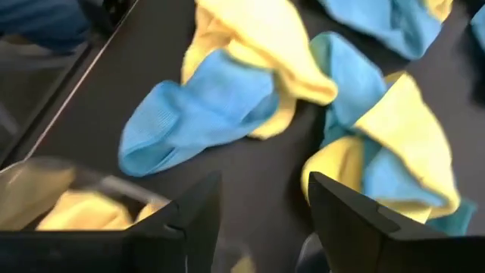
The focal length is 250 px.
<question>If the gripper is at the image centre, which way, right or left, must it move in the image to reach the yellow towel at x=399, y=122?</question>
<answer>Right</answer>
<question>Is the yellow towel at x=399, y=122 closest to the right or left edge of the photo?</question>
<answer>Right</answer>
